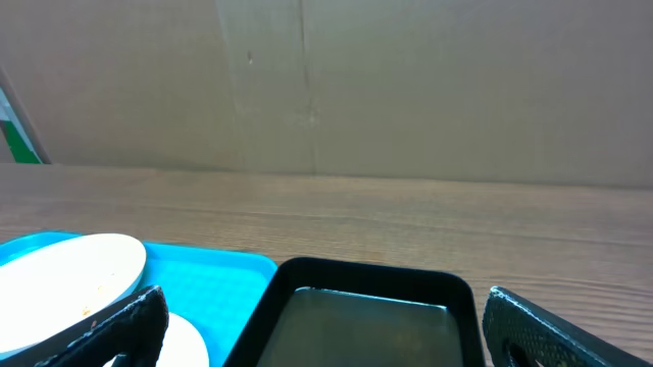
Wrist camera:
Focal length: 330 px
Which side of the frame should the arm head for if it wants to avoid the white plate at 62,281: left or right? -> right
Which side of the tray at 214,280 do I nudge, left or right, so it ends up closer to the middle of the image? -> left
